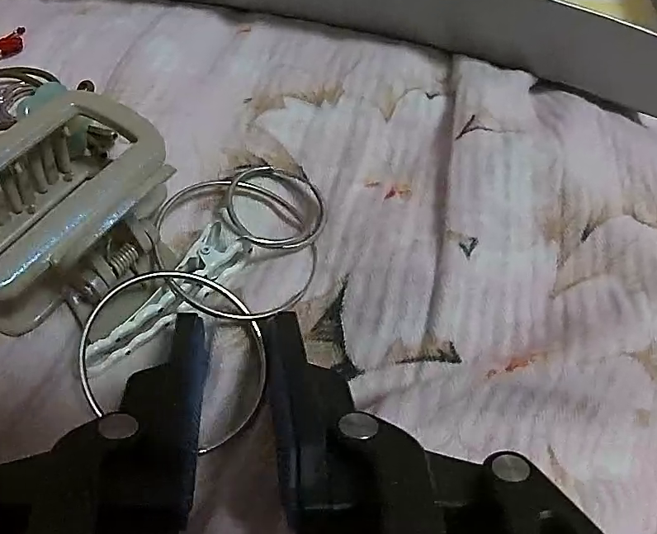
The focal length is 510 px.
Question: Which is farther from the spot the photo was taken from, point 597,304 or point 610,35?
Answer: point 610,35

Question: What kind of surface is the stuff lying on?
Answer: It's all on a pale pinkish fabric with a faded brown and orange pattern.

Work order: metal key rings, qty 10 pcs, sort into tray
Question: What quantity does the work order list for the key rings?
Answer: 10 pcs

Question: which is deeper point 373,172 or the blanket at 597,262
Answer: point 373,172

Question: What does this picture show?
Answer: A black gripper reaching toward thin metal rings next to a beige hair claw and a whitish clip on light fabric.

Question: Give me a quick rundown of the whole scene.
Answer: The gripper's two black jaws come in from the bottom, close to a few thin metal rings. Beside the rings are a slim whitish clip and a beige claw-style hair clip, with a bit of something red at the left edge. A grey edge of some object runs along the top right, and everything sits on patterned fabric.

